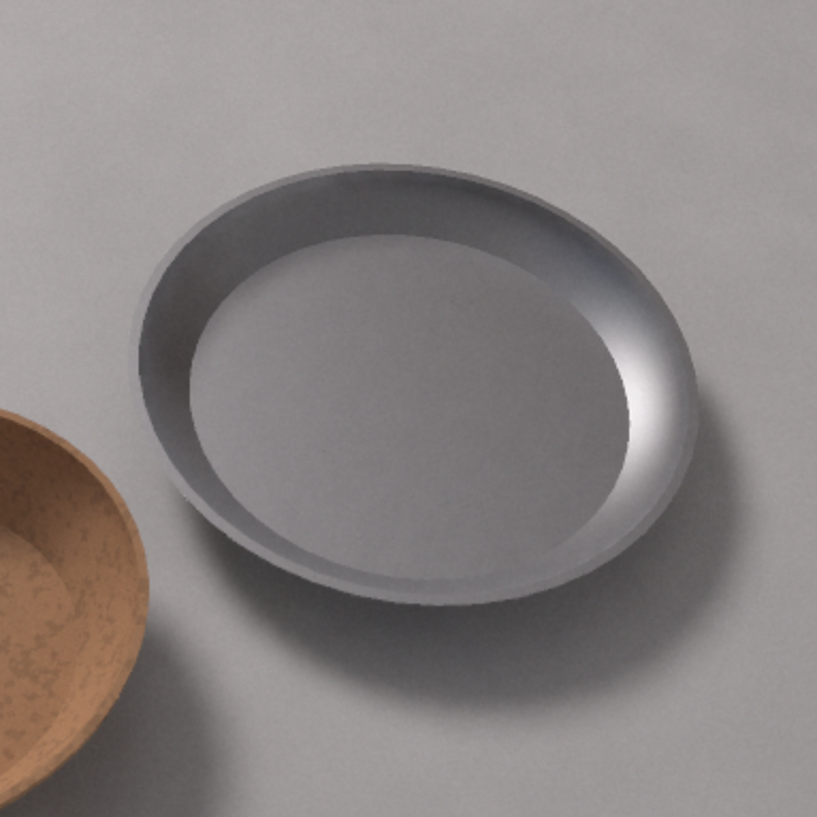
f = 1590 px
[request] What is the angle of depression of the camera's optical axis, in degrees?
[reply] 50 deg
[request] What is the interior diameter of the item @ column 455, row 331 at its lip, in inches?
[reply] 5.3 in
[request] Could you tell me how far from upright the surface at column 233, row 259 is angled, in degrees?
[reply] 50 deg
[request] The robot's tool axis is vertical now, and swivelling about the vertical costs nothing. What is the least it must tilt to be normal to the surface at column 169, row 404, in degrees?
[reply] 41 deg
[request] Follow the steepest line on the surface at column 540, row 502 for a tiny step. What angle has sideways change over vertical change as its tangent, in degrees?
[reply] 90 deg
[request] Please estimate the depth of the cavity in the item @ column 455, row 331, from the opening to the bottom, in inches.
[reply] 0.5 in
